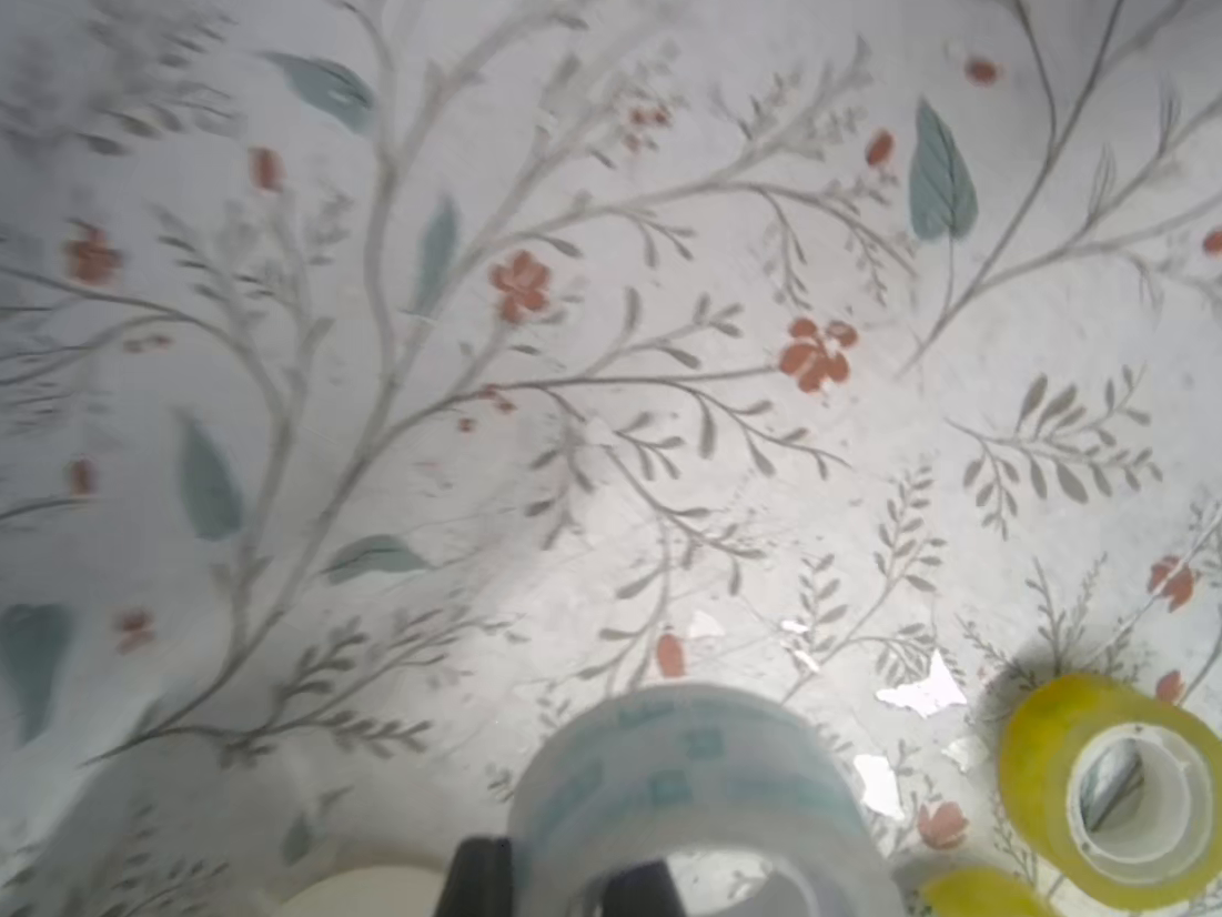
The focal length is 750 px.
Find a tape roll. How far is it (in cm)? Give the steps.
Pixel: (1093, 737)
Edges: (1080, 888), (1156, 700)
Span in the image = √((1156 - 1080)² + (888 - 700)²) = 203 px
Real span ≈ 4.4 cm
Depth = focal length × real span / span in the image = 750 × 4.4 / 203 = 16.3 cm
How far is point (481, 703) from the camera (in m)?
0.187
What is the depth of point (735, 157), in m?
0.185
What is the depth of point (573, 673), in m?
0.187
